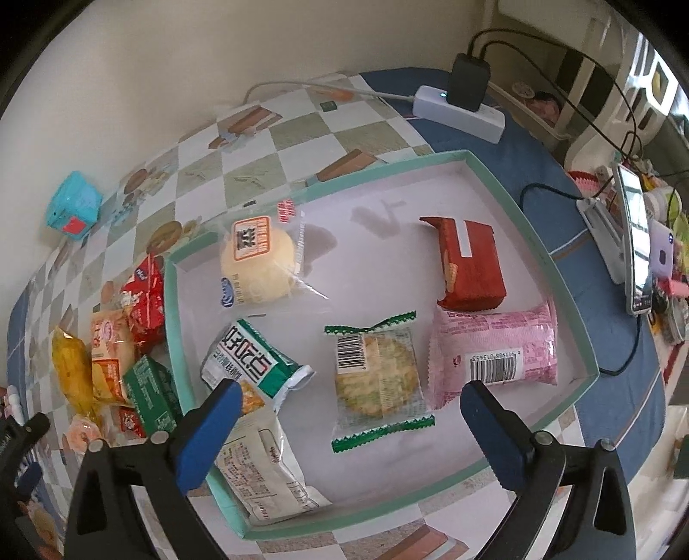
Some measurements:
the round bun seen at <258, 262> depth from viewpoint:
15 centimetres
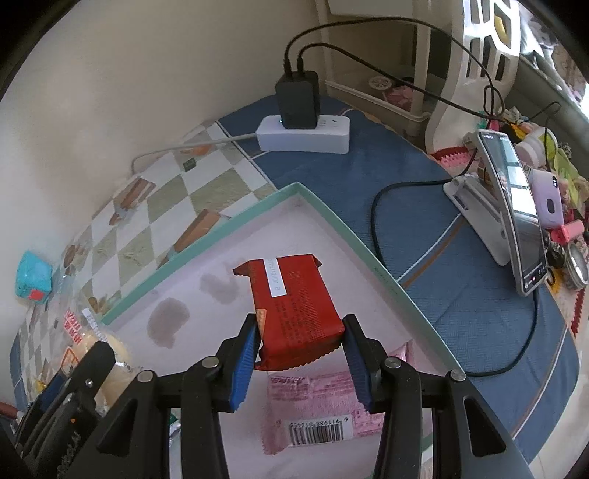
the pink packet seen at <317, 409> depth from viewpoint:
11 centimetres
